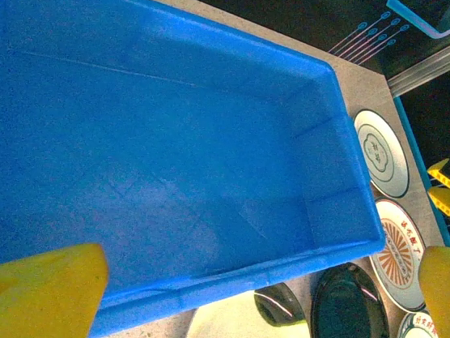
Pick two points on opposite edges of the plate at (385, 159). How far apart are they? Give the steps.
Actual span ≈ 17.8 cm
Edges: (370, 110), (397, 197)
Span in pixels = √((397 - 370)² + (197 - 110)²) = 91 px
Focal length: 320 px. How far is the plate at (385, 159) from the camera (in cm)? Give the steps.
Distance from the camera = focal length × actual span / span in pixels = 320 × 17.8 / 91 = 62.6 cm
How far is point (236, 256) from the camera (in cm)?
33.2
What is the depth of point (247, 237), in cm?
34.9
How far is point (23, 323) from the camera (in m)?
0.064
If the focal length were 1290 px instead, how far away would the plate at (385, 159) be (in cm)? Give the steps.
Distance from the camera = focal length × actual span / span in pixels = 1290 × 17.8 / 91 = 252.3 cm
